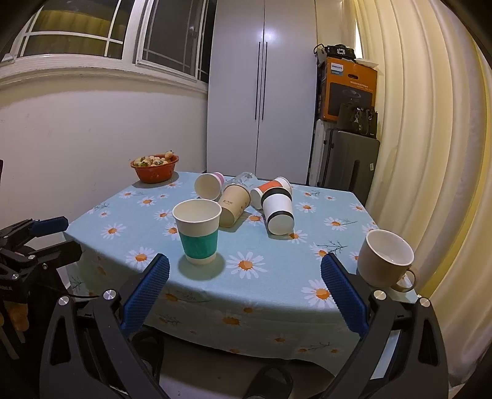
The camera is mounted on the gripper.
Prompt: Should the photographer's focus distance for the beige mug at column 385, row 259 be set nearer or farther compared with that for the brown cup at column 234, row 200?
Response: nearer

Prompt: If the camera focused exactly on the beige mug, would the brown cup at column 234, row 200 be blurred because it lies behind the focus or in front of the focus?
Response: behind the focus

Prompt: Which way should I slide the crop box to centre the beige mug, left or right?
Response: right

Prompt: If I want a cropped picture showing the brown cup at column 234, row 200 without the beige mug, should I cut from the right or left side?
Response: right

